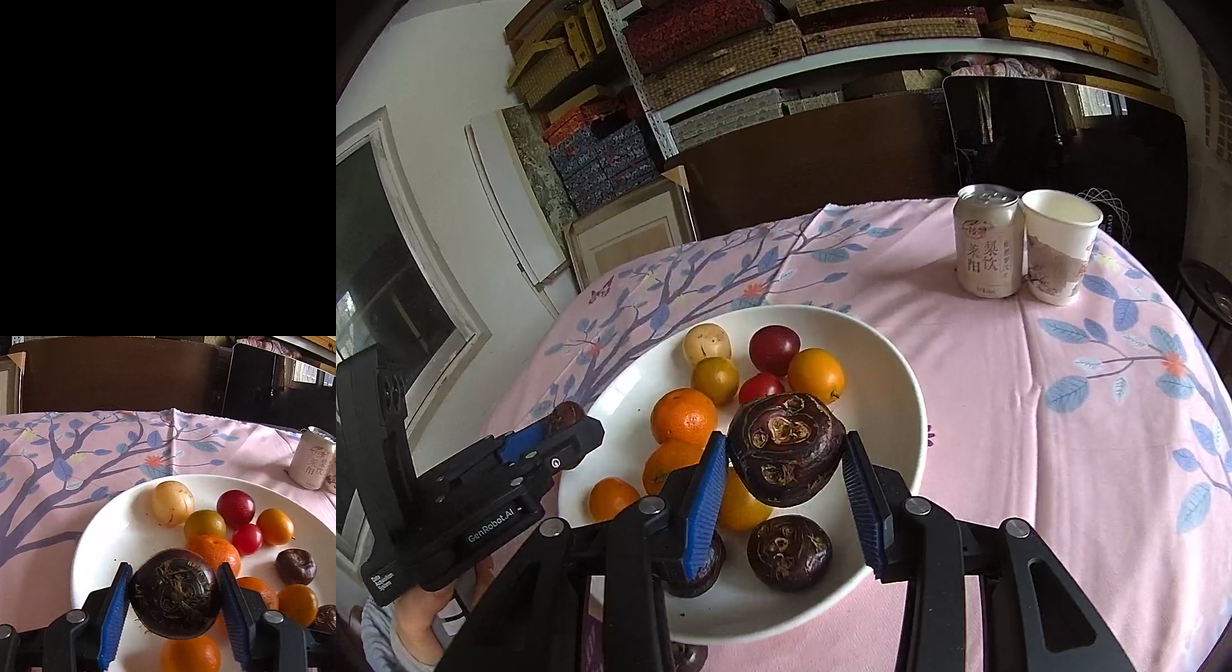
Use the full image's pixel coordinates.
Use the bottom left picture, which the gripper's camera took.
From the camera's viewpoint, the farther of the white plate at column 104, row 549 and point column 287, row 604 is the white plate at column 104, row 549.
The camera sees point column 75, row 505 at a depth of 25.8 centimeters.
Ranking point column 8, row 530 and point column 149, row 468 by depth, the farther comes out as point column 149, row 468.
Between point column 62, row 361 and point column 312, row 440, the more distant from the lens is point column 62, row 361.
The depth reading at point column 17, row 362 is 75.0 centimeters.
